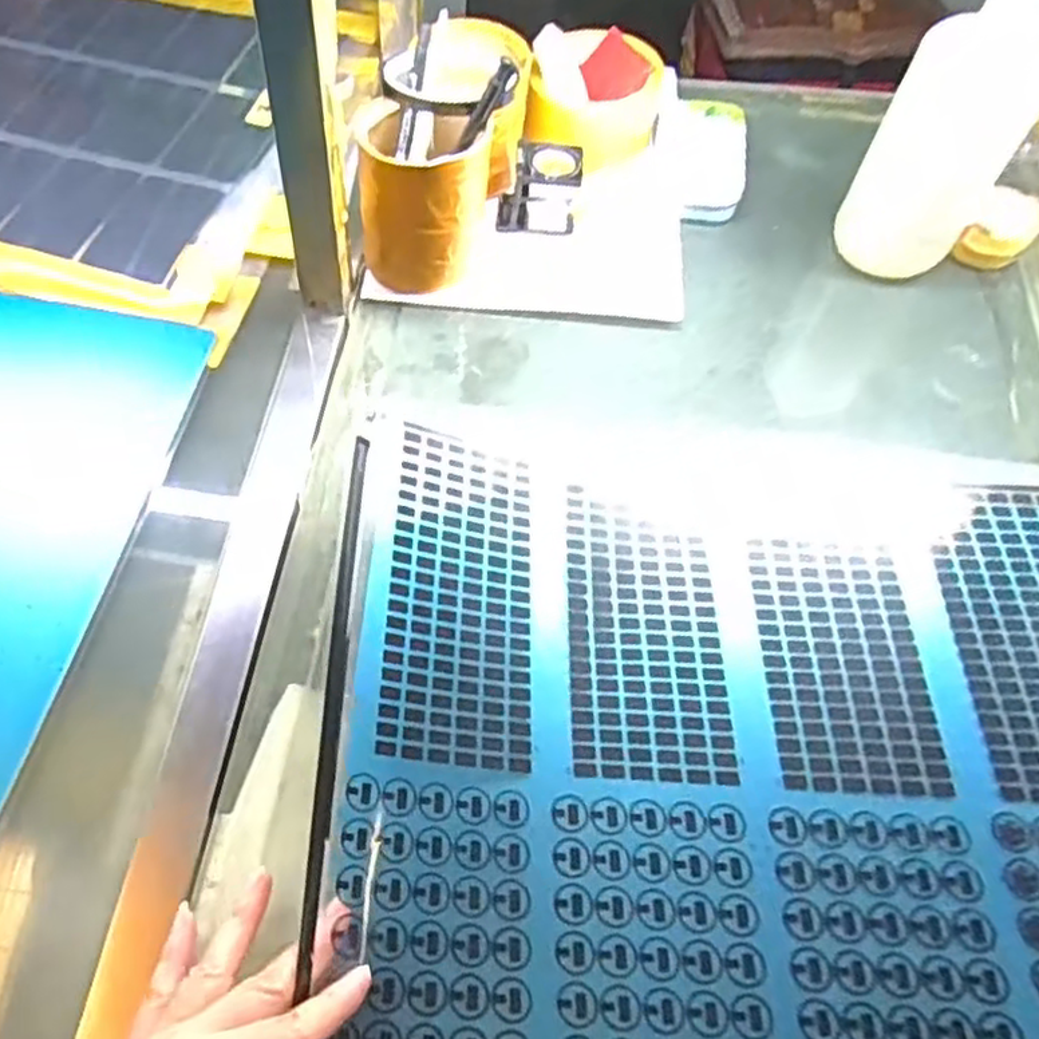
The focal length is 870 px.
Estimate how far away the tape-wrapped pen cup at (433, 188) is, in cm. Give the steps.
Edge pixels: (393, 102), (393, 293)
True size ≈ 12.5 cm
Size in the image = 293 − 102 = 191 px
Distance from the camera = focal length × true size / size in the image = 870 × 12.5 / 191 = 56.9 cm
